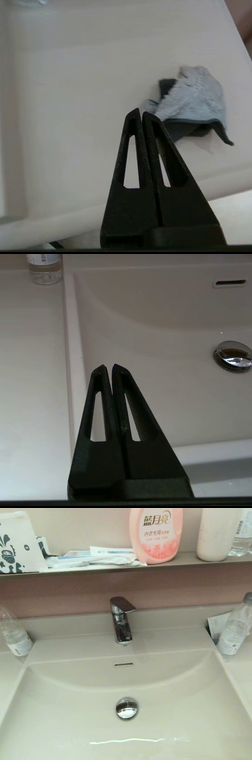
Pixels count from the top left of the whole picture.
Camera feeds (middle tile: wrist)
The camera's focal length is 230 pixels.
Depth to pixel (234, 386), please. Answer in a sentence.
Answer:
The camera is 390 mm from pixel (234, 386).
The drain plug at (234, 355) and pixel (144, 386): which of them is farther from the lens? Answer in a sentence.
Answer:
The drain plug at (234, 355) is farther.
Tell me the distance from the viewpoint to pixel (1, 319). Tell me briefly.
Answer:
Somewhere near 384 mm.
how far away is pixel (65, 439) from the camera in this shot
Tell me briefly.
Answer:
Roughly 261 mm from the viewpoint.
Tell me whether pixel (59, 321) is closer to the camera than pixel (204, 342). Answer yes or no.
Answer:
yes
